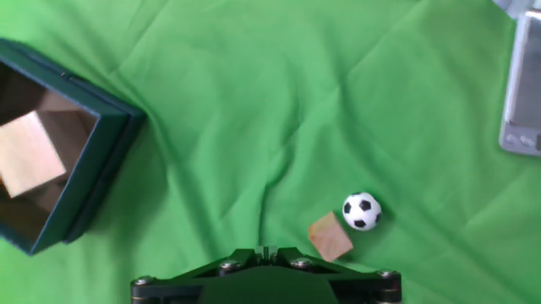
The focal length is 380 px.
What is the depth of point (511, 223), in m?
0.362
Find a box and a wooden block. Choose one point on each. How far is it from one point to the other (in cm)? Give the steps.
Box: at (70, 127), depth ≈ 36.8 cm
Wooden block: at (330, 239), depth ≈ 35.4 cm
Difference in the image plane ≈ 26.8 cm
Depth difference = 36.8 - 35.4 = 1.4 cm
Distance = √(difference in the image plane² + depth difference²) = √(26.8² + 1.4²) = 26.8 cm
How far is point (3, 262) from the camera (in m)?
0.424
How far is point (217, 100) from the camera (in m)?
0.380
